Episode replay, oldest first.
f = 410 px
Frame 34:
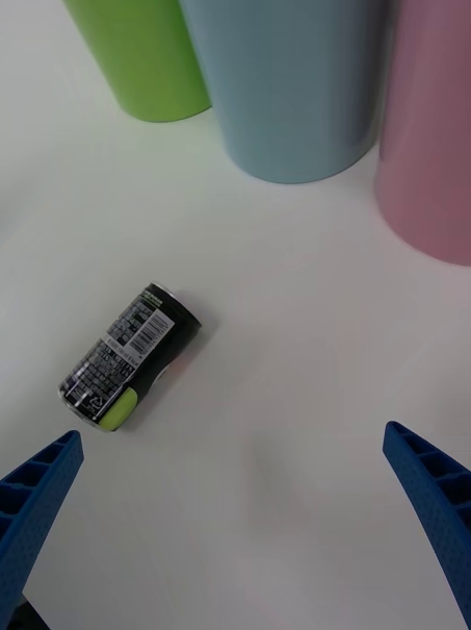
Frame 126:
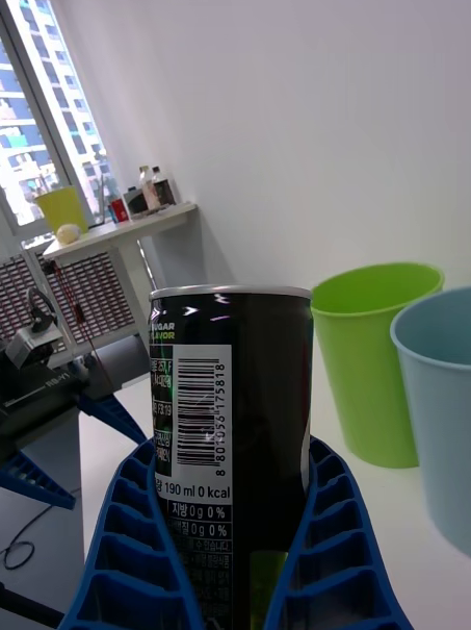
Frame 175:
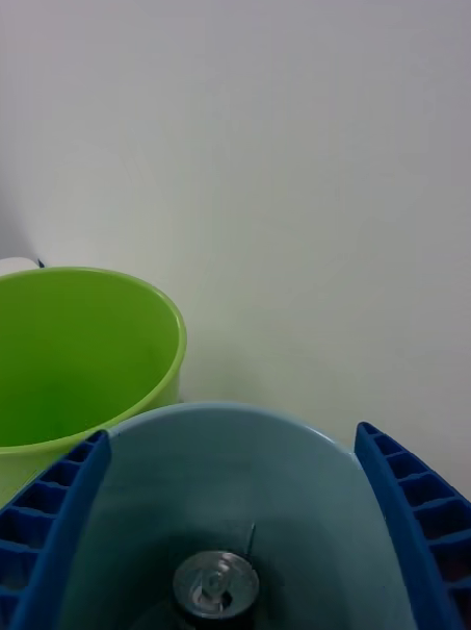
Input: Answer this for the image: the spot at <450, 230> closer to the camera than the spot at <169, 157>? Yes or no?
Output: Yes.
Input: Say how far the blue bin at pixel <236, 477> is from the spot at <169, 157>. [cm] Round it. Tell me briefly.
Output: Somewhere around 29 centimetres.
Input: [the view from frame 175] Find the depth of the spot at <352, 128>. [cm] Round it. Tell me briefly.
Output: Looks like 25 centimetres.
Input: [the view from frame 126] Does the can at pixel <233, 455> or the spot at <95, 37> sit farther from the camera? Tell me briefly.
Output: The spot at <95, 37> lies farther out.
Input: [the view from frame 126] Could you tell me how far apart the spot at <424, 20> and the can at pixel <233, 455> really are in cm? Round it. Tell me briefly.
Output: Best guess: 61 centimetres.
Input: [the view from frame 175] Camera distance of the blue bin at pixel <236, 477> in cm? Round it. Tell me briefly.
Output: That's 24 centimetres.
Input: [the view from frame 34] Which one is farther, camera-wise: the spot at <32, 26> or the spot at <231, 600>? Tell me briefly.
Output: The spot at <32, 26> is further away.
